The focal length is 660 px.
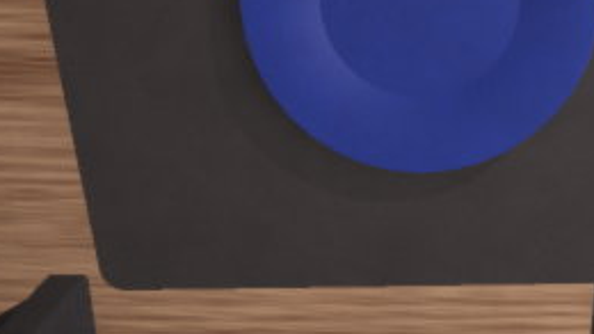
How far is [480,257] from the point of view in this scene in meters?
0.389

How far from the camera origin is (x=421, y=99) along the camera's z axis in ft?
1.165

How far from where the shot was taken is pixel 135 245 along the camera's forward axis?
0.431 m

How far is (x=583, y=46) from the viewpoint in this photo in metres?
0.318

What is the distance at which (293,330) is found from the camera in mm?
433
